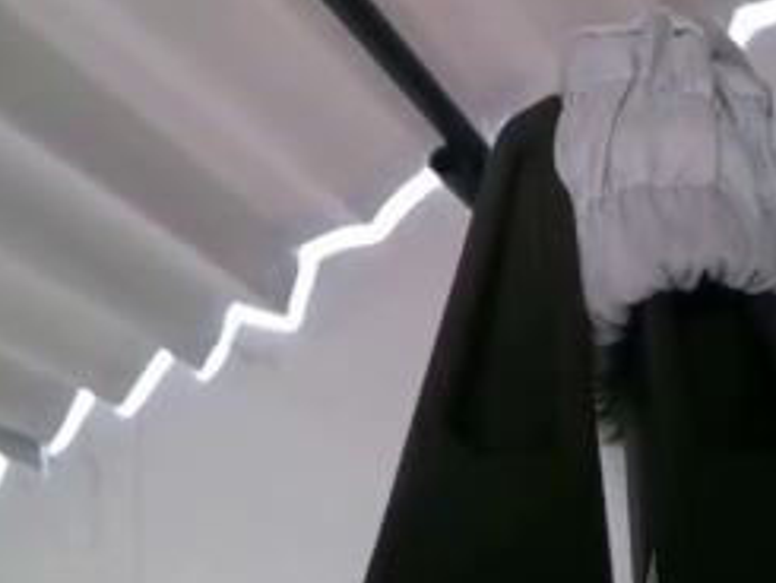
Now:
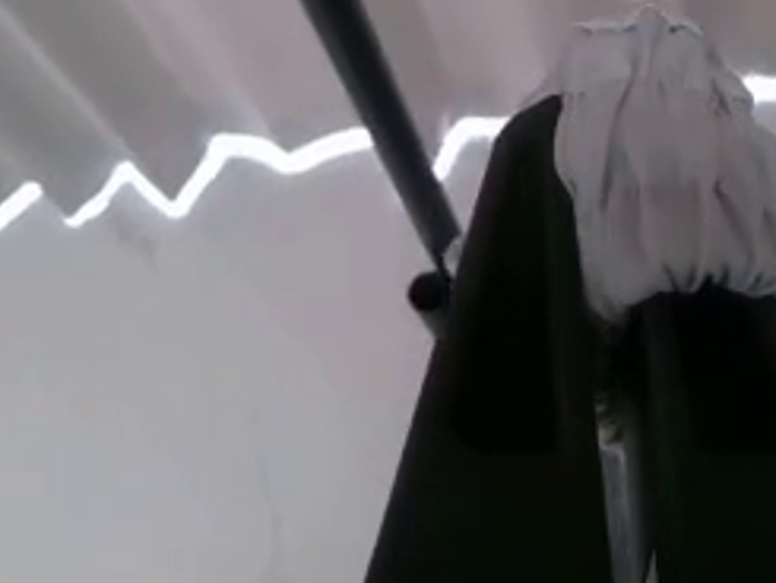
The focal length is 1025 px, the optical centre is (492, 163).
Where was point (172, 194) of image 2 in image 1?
[283, 310]
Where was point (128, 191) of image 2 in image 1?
[244, 330]
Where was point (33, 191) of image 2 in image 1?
[164, 358]
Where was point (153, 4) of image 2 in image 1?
[208, 136]
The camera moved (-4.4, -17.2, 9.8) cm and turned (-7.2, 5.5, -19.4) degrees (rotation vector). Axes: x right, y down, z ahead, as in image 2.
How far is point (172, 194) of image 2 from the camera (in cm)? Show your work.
Match in image 1: (283, 310)
Lens distortion: small
Corrected for the turn = (283, 310) rotated by (7.2, -5.5, 19.4) degrees = (165, 89)
Shift in y = 89 - 194 = -105 px
Pixels from centre = 89 - 163 = -74 px
Depth = (focal length * move down - pixels from centre * move ahead) / shift = (1025 * (-17.2) - (-74) * 9.8) / (-105) = (-17630 - (-725.2)) / (-105) = -16904.8 / (-105) = 161.0 cm
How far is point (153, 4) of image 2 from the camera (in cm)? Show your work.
Match in image 1: (208, 136)
Lens distortion: small
Corrected for the turn = (208, 136) rotated by (7.2, -5.5, 19.4) degrees = (144, -110)
Shift in y = -110 - 4 = -114 px
Pixels from centre = -110 - 163 = -273 px
Depth = (focal length * move down - pixels from centre * move ahead) / shift = (1025 * (-17.2) - (-273) * 9.8) / (-114) = (-17630 - (-2675.4)) / (-114) = -14954.6 / (-114) = 131.2 cm
